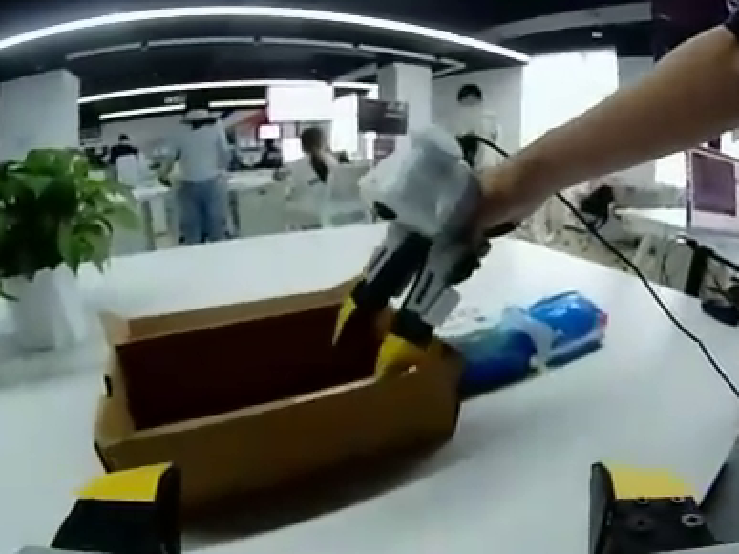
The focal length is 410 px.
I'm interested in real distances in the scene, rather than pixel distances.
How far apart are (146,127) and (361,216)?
4.87 metres

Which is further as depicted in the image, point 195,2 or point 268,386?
point 195,2

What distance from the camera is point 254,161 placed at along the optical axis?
531.0cm

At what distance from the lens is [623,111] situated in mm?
251

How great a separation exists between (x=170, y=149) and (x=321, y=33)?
3575mm

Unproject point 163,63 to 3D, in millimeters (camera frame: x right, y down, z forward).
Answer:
(-3114, -3236, 4925)

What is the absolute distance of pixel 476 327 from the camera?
1.401 ft

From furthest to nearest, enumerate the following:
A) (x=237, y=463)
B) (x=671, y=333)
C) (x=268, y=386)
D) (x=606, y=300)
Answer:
1. (x=606, y=300)
2. (x=671, y=333)
3. (x=268, y=386)
4. (x=237, y=463)

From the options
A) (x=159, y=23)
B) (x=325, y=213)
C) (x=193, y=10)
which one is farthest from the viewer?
(x=159, y=23)

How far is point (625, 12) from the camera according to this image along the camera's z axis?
3104 mm

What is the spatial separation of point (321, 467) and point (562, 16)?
17.835 ft

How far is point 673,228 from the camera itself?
179.2cm

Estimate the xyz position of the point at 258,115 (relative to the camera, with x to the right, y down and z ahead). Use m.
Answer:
(-1.764, -2.574, 5.929)

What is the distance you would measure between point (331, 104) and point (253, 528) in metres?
3.75

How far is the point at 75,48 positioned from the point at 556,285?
5.87 metres

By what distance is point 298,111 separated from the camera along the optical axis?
3.43m

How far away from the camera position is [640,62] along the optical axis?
3.81m

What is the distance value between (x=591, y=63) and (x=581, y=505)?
596.8cm

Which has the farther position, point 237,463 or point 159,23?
point 159,23

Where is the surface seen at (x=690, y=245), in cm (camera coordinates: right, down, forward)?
(79.4, -8.9, 77.2)

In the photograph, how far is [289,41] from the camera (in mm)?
4949

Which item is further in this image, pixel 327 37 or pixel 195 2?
pixel 327 37

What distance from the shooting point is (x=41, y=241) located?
42.5 cm
